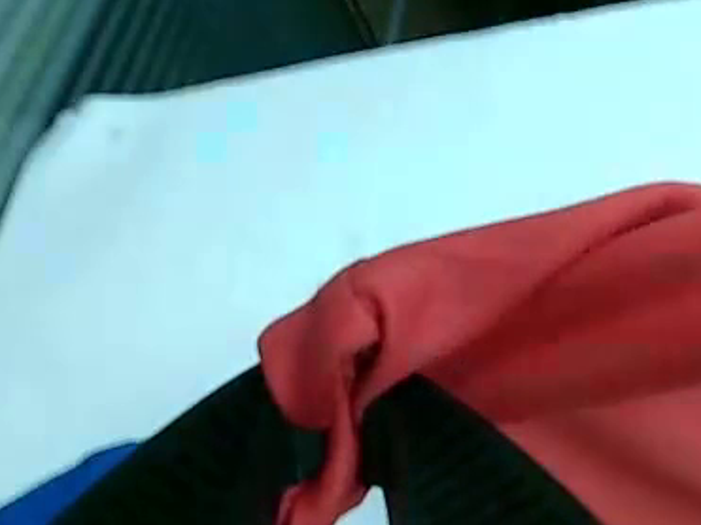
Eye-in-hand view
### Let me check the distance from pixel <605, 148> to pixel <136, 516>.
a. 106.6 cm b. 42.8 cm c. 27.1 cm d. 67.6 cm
b

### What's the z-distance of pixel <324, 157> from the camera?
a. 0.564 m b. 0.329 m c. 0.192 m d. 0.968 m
a

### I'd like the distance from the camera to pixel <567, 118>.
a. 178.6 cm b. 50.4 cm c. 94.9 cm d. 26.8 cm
b

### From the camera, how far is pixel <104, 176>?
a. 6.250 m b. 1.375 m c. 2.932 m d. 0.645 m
d

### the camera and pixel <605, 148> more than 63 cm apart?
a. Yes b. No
b

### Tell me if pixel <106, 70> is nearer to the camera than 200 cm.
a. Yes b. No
a

